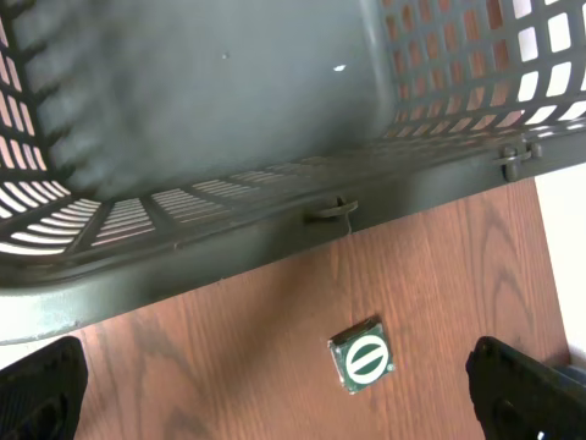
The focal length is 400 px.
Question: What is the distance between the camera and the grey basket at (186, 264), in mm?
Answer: The depth is 141 mm.

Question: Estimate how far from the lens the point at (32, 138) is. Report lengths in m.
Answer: Estimated at 0.319 m.

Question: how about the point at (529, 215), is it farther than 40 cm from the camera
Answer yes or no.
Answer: Yes

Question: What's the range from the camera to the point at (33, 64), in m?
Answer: Looks like 0.326 m.

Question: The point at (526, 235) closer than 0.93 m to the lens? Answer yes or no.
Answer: Yes

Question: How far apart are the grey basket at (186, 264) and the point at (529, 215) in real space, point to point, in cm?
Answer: It's about 60.7 cm.

